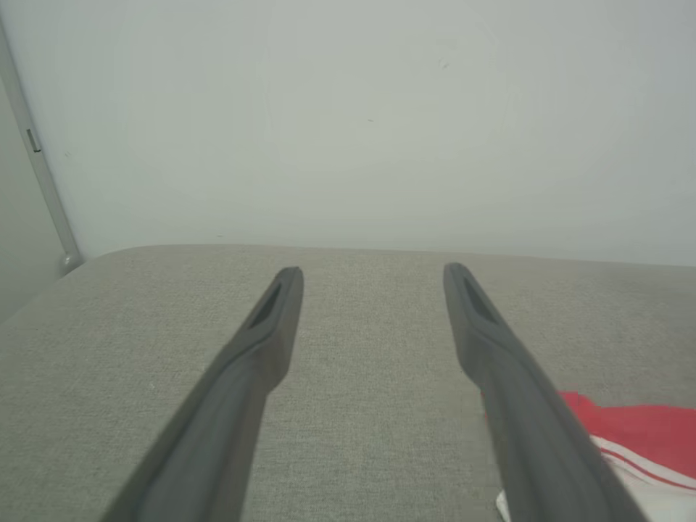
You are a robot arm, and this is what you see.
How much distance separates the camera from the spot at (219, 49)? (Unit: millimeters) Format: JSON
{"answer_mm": 555}

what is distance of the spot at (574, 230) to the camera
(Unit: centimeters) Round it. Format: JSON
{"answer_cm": 66}

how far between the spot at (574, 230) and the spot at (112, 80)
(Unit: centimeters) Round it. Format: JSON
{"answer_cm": 86}

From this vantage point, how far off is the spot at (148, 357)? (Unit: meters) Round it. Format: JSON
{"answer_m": 0.33}

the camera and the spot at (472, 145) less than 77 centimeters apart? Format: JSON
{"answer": true}

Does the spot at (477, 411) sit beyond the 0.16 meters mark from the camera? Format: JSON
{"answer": true}

